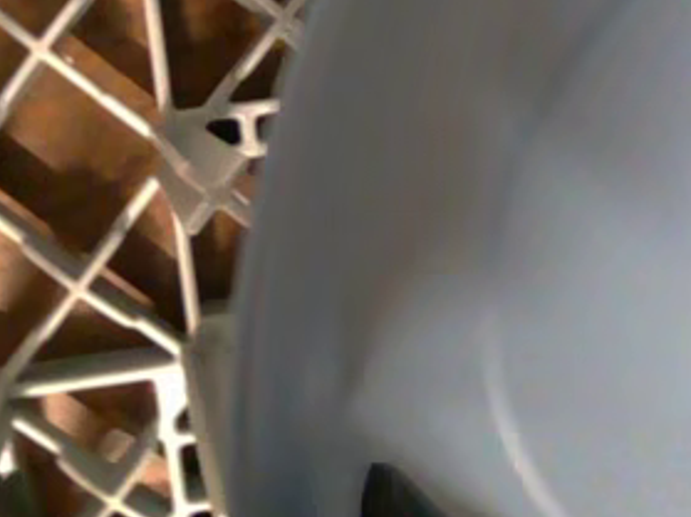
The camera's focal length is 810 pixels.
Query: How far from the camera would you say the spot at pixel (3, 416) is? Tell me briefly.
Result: The camera is separated from the spot at pixel (3, 416) by 17.4 centimeters.
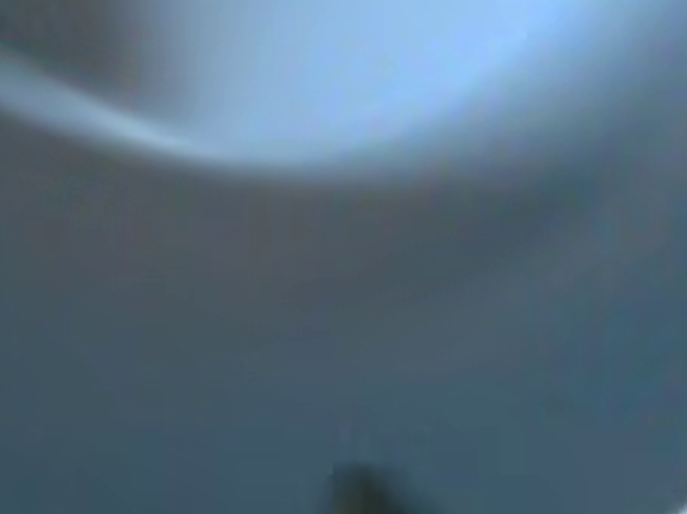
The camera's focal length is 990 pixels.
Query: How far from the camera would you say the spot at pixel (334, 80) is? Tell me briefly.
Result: The camera is separated from the spot at pixel (334, 80) by 16.9 centimeters.
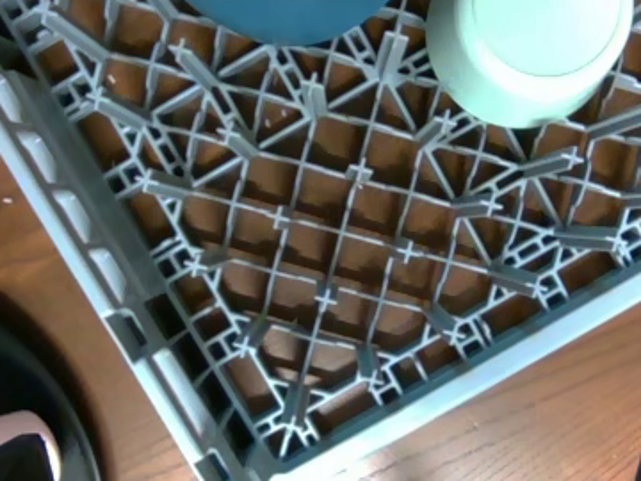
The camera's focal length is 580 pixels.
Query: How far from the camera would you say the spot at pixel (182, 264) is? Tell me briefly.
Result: The camera is separated from the spot at pixel (182, 264) by 40.4 centimeters.
